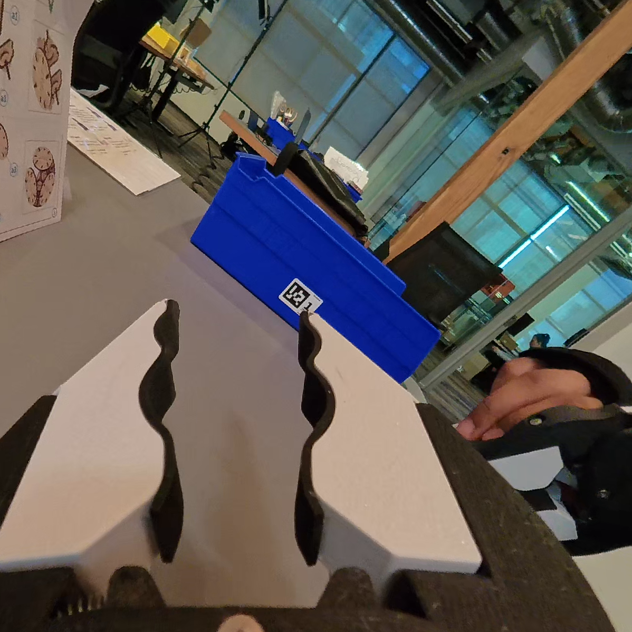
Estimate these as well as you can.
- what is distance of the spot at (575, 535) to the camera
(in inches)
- 10.1 inches
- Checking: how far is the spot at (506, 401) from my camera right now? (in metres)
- 0.277 metres
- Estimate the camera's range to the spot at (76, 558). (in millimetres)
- 55 millimetres
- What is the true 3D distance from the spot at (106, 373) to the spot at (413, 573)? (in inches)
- 2.9 inches
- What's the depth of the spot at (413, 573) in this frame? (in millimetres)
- 62 millimetres
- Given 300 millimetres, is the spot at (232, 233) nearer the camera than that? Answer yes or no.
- no
